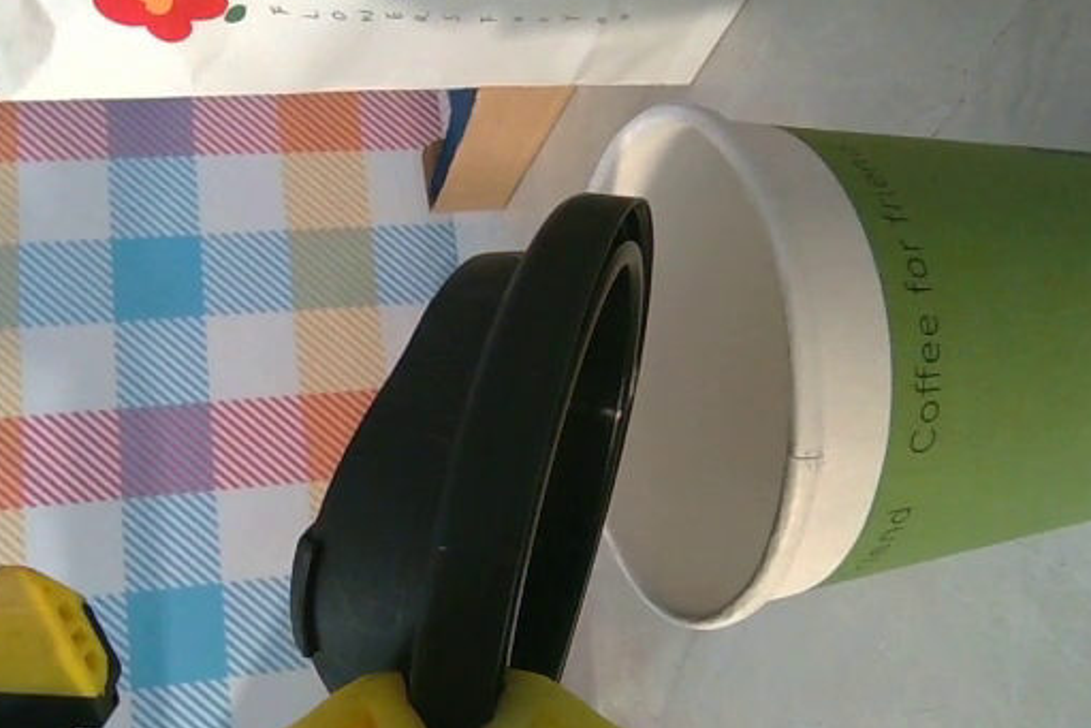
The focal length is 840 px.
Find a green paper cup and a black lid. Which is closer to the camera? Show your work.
Green paper cup: pixel (884, 372), depth ≈ 11.0 cm
Black lid: pixel (443, 560), depth ≈ 8.1 cm
Comparison: 8.1 < 11.0
Answer: black lid
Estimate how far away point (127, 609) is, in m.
0.77
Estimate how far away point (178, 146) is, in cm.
87.0
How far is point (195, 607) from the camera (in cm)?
78.0
